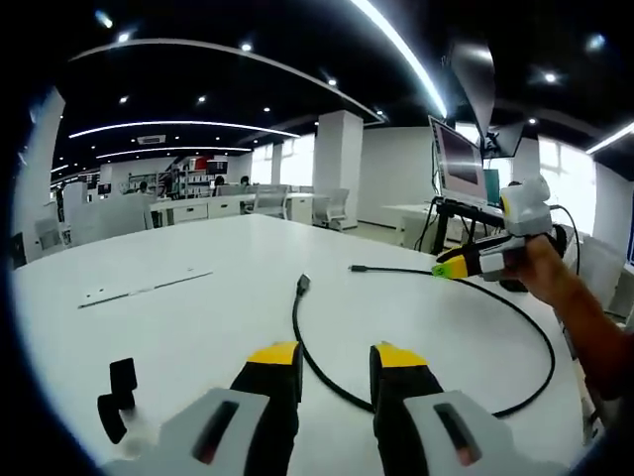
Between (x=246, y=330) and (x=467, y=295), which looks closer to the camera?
(x=246, y=330)

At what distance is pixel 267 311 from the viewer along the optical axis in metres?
0.247

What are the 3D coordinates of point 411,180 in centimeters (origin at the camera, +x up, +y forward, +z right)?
(145.9, 445.0, 187.5)

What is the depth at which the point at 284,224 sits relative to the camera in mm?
798

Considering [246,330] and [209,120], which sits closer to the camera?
[246,330]

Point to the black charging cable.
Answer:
(315, 362)

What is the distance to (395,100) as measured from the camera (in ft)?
10.555

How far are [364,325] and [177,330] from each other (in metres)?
0.222

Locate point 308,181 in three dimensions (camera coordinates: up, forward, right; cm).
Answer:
(164.6, 538.1, -59.4)

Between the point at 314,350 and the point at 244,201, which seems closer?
the point at 314,350

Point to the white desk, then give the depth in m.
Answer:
(208,317), 0.215 m

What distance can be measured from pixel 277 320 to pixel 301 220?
114.32 inches

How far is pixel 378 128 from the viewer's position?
15.421 feet

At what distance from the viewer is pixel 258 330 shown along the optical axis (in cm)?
20.8

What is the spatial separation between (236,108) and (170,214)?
128.98 inches

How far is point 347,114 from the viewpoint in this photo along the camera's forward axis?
3.858 m

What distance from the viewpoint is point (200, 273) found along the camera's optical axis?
0.328 metres

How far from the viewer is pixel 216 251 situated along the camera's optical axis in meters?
0.448

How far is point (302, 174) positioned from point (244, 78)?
10.447 ft
